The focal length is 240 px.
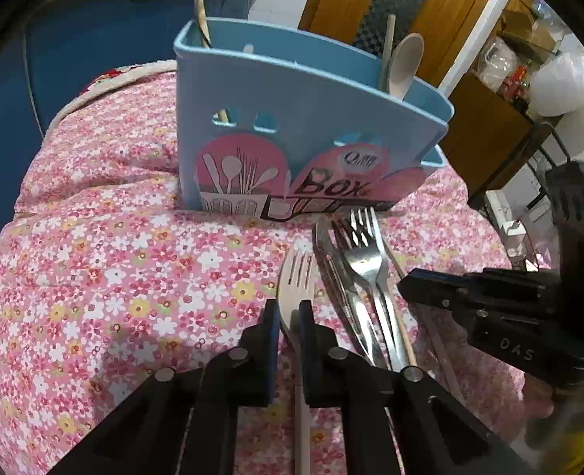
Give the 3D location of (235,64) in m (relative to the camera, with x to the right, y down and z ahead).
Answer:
(-0.021, -0.066, 0.073)

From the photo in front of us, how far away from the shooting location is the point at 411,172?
0.155 metres

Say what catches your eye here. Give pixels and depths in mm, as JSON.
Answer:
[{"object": "box", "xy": [292, 140], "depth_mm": 113}, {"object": "cloth", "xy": [115, 279], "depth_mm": 113}, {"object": "pale fork", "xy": [296, 282], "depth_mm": 141}]

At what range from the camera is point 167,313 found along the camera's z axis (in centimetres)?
11.3

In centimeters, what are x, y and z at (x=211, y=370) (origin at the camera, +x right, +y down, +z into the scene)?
(-2.7, 4.4, 6.8)

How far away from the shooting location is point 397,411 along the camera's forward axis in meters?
0.059

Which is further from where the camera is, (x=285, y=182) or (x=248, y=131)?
(x=285, y=182)

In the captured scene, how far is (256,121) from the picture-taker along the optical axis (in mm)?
105

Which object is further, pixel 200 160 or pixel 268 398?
pixel 200 160

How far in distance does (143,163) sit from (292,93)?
15.3cm

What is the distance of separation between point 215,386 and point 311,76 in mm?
115

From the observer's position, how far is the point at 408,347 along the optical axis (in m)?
0.133

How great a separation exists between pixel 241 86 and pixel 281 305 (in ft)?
0.364

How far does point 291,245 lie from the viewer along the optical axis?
0.157 meters

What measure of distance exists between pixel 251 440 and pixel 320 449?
3.8cm

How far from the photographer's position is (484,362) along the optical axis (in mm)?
141

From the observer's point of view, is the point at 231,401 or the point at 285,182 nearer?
the point at 231,401

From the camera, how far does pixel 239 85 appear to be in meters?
0.082
